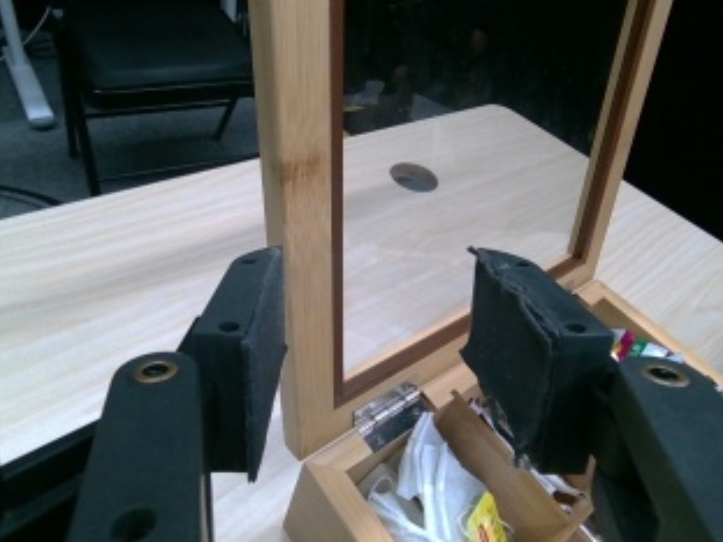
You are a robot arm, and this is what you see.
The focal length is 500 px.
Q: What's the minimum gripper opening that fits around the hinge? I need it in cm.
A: 1.7 centimeters
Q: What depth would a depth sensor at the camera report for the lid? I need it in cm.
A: I'd say 21.4 centimeters.
